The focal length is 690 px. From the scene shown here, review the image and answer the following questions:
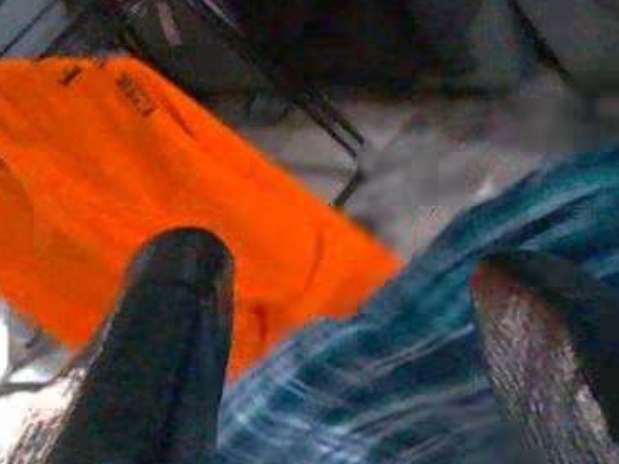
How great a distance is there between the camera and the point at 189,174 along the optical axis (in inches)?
27.87

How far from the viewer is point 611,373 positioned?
0.066m

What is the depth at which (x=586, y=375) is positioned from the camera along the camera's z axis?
0.068 m

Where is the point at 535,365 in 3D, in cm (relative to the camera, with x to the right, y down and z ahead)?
(2.6, 1.6, 8.0)

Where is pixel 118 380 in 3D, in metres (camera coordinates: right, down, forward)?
(-0.018, 0.014, 0.063)

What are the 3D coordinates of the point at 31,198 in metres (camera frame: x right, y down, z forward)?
(-0.288, -0.035, 0.704)

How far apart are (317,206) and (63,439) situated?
0.714 meters

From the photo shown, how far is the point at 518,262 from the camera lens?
0.090 m

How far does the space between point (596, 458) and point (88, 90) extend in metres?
0.693

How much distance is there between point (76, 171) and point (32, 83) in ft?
0.318

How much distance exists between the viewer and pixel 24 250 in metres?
0.744

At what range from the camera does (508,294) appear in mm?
88

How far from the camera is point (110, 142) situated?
0.701 metres

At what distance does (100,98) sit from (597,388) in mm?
685

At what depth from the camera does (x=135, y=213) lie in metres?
0.726

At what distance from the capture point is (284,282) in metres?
0.767

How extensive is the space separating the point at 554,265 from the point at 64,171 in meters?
0.685

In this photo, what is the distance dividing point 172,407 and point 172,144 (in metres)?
0.658
